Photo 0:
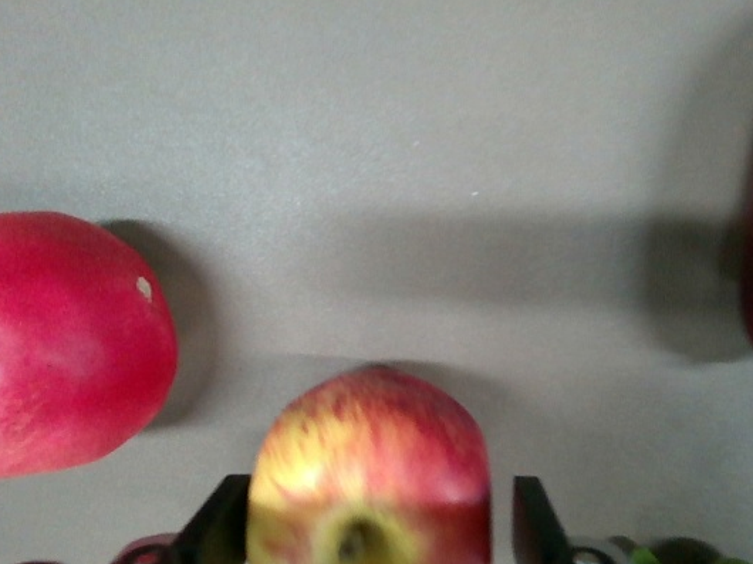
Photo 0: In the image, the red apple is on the left.
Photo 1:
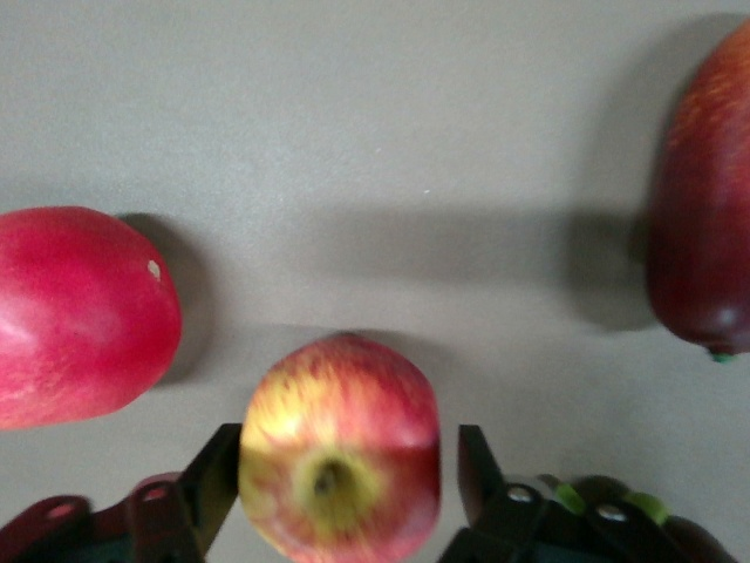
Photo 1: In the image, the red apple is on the left.
